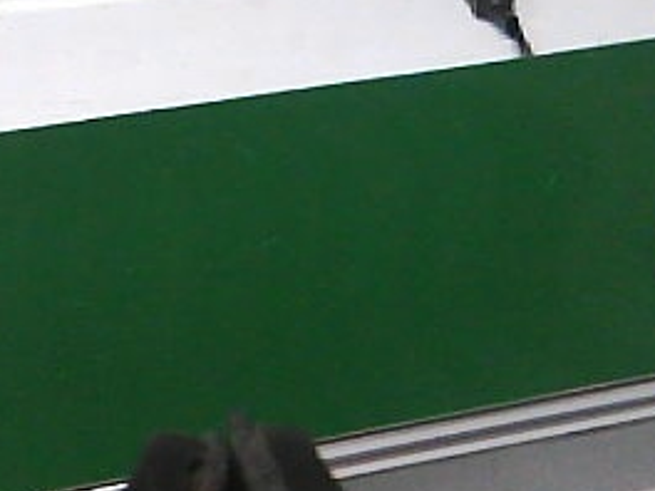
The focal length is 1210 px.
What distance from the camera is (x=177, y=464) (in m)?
0.107

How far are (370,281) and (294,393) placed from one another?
0.051 metres

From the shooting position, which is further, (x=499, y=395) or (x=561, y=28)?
(x=561, y=28)

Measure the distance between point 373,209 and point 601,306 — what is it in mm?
81

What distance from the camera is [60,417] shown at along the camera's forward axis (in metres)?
0.353

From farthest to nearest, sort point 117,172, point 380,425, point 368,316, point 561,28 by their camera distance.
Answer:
point 561,28
point 117,172
point 368,316
point 380,425

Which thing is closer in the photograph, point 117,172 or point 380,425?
point 380,425

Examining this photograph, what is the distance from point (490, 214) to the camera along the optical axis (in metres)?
0.422

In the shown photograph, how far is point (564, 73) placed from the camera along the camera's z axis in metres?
0.473

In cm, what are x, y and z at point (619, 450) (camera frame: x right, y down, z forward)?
(10.4, 7.3, 45.0)

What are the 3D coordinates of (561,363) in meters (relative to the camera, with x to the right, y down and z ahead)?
(0.072, 0.036, 0.383)

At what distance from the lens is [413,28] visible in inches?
23.70

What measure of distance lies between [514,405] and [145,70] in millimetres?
270

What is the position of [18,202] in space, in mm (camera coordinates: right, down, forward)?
(-105, -15, 405)

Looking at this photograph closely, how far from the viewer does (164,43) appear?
1.896ft

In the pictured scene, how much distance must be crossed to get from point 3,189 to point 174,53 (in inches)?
7.24

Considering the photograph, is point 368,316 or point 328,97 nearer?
point 368,316

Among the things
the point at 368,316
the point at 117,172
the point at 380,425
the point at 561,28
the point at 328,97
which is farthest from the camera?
the point at 561,28

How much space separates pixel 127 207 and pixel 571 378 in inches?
6.07

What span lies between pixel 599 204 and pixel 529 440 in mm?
91

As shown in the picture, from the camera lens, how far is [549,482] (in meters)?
0.439

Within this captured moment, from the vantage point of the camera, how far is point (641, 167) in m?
0.443

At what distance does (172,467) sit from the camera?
10.6 cm
